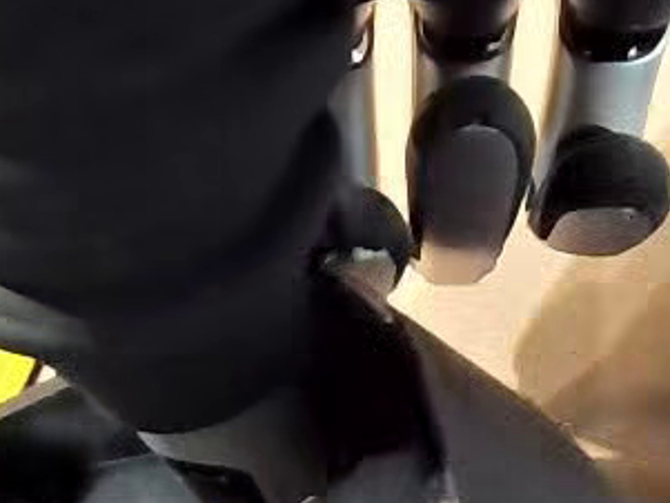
> Give the depth of the point at (479, 470) relative to the camera.
a) 6 cm
b) 2 cm
c) 3 cm
d) 4 cm
a
> What's the depth of the point at (239, 12) in this frame?
a) 5 cm
b) 3 cm
c) 1 cm
a
> How long would a straight line from the point at (477, 148) to the point at (479, 470) be?
a) 1 cm
b) 2 cm
c) 5 cm
c
> Between the point at (225, 250) and the point at (613, 87), which is at greater depth?
a) the point at (613, 87)
b) the point at (225, 250)
a
> Work out which of the point at (330, 136) and the point at (477, 148) is closer to the camera.
a) the point at (330, 136)
b) the point at (477, 148)
a
